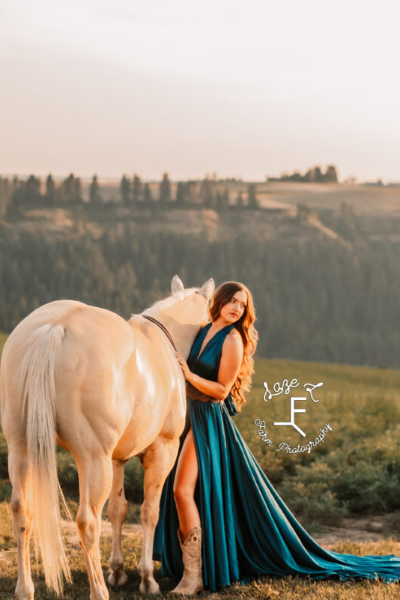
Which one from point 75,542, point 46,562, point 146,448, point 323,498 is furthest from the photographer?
point 323,498

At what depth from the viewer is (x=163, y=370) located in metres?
9.48

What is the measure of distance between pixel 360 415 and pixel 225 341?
14.7 meters

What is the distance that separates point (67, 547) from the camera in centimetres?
1242

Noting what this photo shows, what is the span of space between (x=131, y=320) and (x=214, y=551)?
1818mm

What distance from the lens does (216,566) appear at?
32.8 ft

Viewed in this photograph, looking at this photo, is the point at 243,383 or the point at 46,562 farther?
the point at 243,383

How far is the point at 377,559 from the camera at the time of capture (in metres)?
11.2

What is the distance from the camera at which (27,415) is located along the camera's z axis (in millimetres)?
8061

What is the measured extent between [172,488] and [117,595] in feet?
3.84

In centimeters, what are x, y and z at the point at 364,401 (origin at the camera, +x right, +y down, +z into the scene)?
(333, 205, 2748)

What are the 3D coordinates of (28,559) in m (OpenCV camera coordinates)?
(-1.06, 1.59, 8.32)

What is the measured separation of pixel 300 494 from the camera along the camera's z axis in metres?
17.4

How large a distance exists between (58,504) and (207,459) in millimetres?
2395

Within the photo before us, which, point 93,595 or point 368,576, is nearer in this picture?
point 93,595

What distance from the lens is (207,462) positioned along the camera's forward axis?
10172 millimetres

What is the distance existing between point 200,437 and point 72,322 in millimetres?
2389

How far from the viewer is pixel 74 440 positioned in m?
8.05

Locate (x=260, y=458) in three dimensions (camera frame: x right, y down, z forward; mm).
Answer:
(867, 2273, 19476)

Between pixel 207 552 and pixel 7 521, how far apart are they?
4325 mm

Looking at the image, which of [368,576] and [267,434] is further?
[267,434]

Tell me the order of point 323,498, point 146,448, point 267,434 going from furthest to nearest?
1. point 267,434
2. point 323,498
3. point 146,448

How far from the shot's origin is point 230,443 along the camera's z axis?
413 inches
